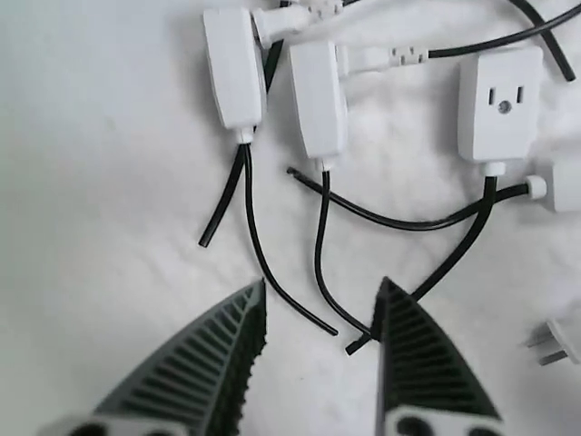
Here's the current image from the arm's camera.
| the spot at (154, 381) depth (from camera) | 8.6 cm |
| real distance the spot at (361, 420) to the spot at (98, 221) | 19.7 cm |
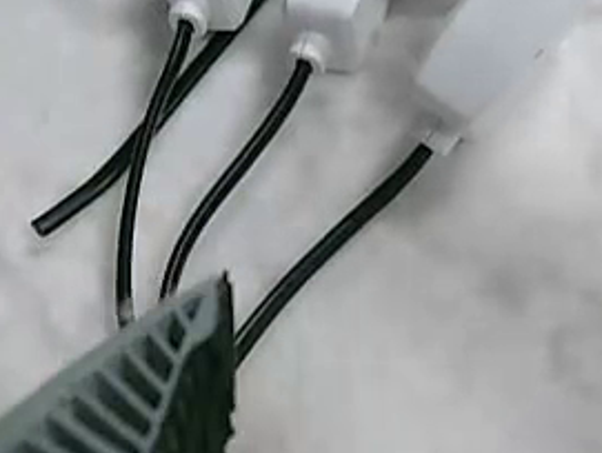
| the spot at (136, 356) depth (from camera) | 10.4 cm |
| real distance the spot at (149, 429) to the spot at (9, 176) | 18.4 cm |
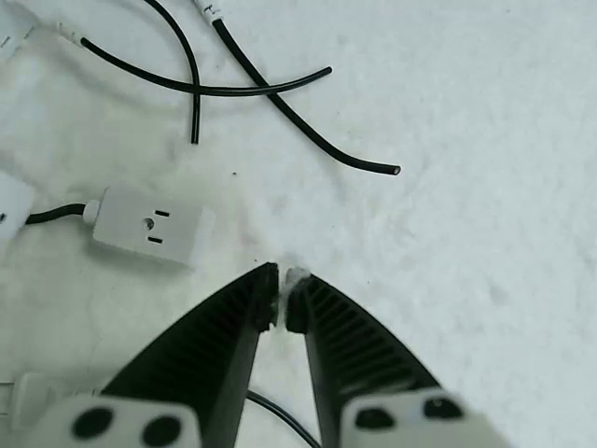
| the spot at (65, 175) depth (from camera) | 20.5 cm |
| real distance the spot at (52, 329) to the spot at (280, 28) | 18.4 cm |
